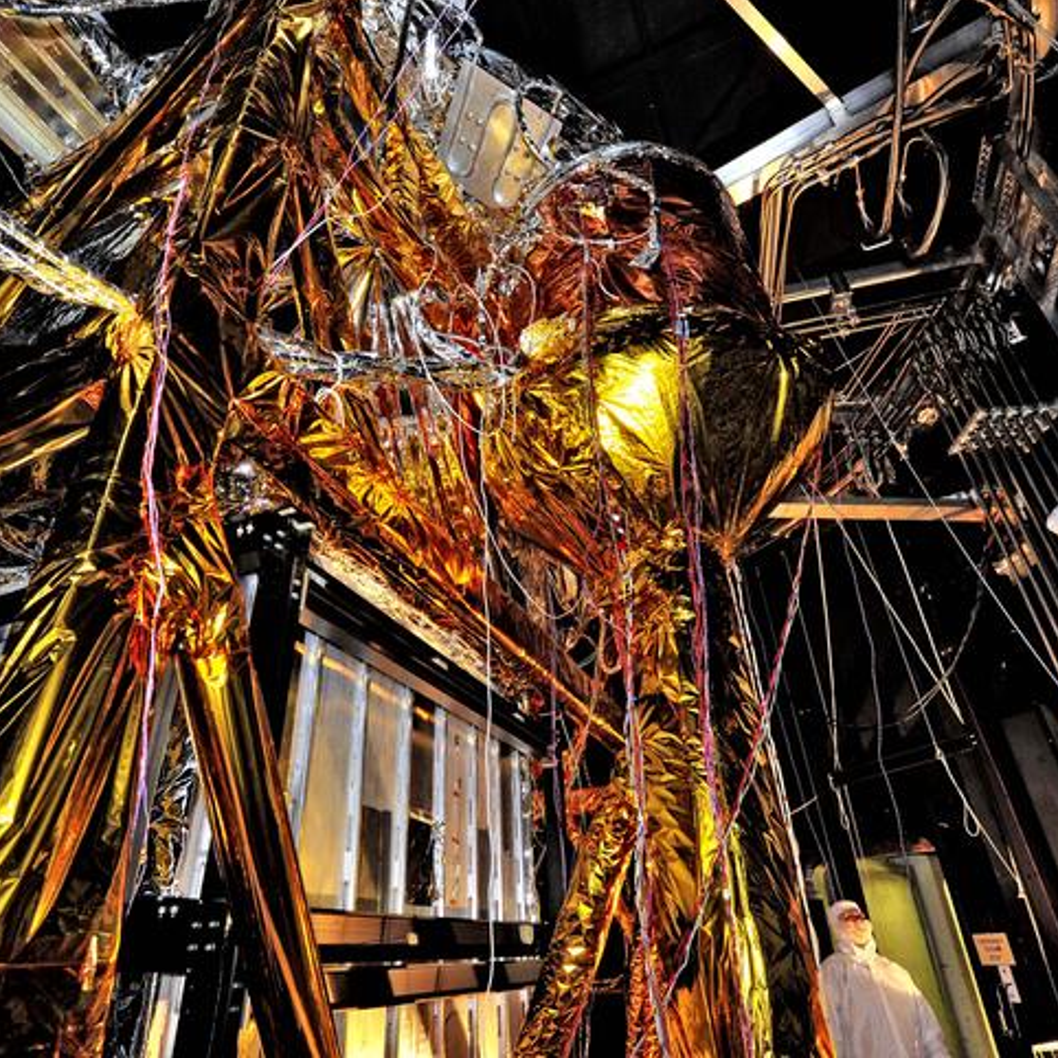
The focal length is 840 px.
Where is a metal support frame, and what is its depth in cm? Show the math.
Position in the image: (854, 108)
Opposite edges: (725, 187), (993, 25)
Size in pixels = sqrt((993 - 725)^2 + (187 - 25)^2) = 313 px
Physical size: about 155.1 cm
Depth = focal length * physical size / size in pixels = 840 * 155.1 / 313 = 416.2 cm
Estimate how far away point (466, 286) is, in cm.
304.5
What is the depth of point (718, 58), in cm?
429.5
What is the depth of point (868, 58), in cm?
419.1
